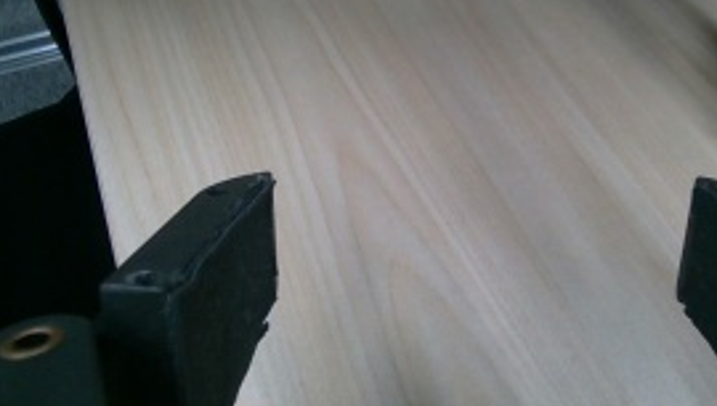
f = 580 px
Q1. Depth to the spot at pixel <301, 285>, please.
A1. approximately 16.0 cm

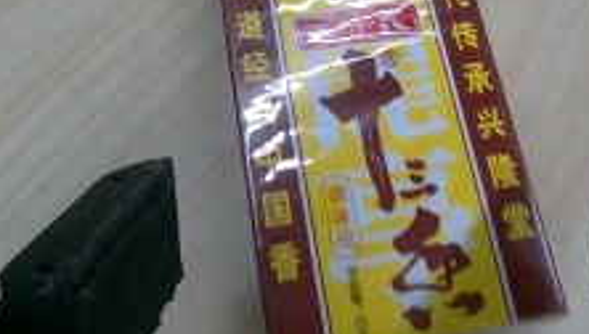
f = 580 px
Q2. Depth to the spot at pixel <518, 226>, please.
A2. approximately 11.4 cm

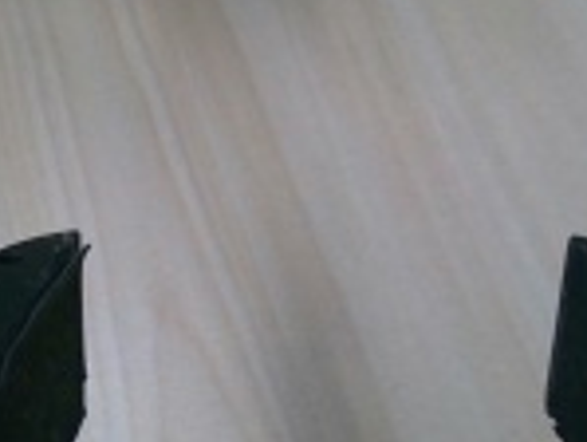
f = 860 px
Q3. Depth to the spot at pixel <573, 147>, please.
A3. approximately 19.4 cm

